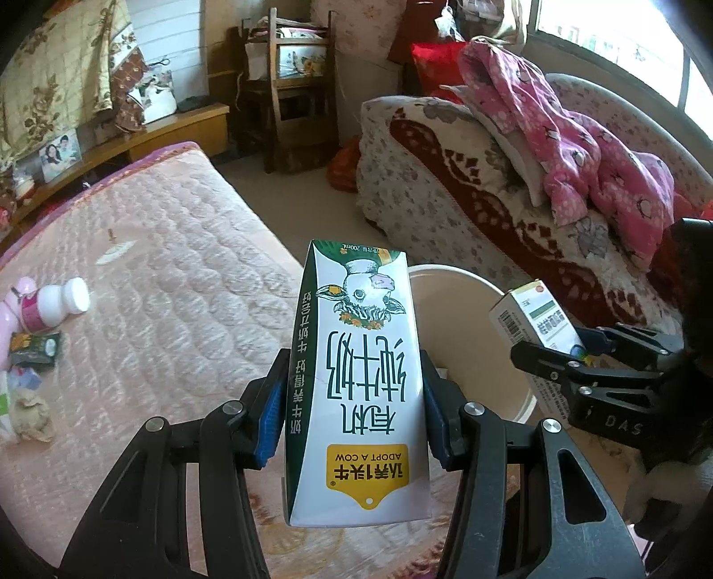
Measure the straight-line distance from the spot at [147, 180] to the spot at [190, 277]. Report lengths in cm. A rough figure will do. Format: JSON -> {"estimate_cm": 35}
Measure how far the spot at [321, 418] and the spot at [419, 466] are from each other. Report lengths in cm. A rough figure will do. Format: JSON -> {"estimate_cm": 4}
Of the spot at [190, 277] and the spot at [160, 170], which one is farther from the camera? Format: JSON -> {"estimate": "spot at [160, 170]"}
